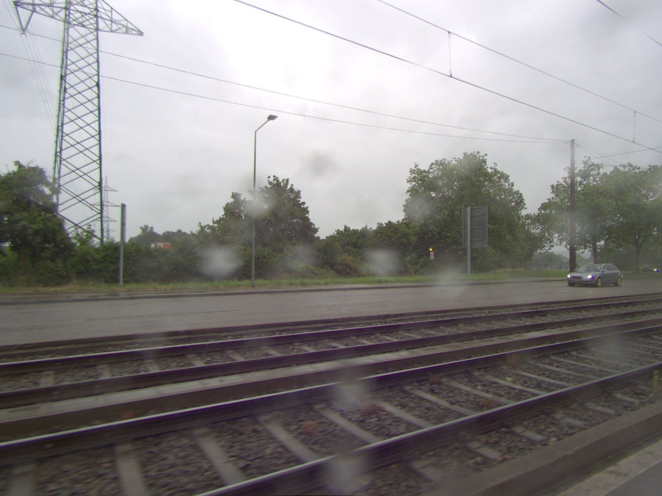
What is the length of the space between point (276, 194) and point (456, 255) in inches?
1116

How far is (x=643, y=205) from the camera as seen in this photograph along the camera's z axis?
1840 inches

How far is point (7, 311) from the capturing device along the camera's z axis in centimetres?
885

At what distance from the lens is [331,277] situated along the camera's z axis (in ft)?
96.1

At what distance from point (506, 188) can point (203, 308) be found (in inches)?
1932

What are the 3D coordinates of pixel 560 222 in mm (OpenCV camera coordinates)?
(25553, -2744, 46464)

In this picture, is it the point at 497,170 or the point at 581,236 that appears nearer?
the point at 581,236

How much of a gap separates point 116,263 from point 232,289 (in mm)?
6684

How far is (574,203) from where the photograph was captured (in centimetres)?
4634

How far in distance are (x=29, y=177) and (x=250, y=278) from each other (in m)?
11.1

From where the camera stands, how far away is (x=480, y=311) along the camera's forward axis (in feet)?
39.7

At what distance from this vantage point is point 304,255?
33.7 m

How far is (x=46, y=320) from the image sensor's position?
9.29 metres

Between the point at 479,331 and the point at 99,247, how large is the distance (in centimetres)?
1939

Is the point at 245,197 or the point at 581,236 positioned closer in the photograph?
the point at 245,197

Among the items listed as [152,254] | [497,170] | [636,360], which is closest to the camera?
[636,360]

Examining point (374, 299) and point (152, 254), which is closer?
point (374, 299)

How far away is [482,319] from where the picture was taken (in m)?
10.9

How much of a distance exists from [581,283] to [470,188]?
88.5 feet

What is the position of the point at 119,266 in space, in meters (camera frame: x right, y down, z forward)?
(-10.37, 0.87, 19.63)

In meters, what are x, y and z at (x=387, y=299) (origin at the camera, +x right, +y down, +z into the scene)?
(2.04, 1.82, 14.84)

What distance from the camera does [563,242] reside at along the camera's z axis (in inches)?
1896

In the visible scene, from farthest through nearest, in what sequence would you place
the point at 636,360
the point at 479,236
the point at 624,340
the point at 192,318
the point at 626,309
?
the point at 479,236 → the point at 626,309 → the point at 192,318 → the point at 624,340 → the point at 636,360
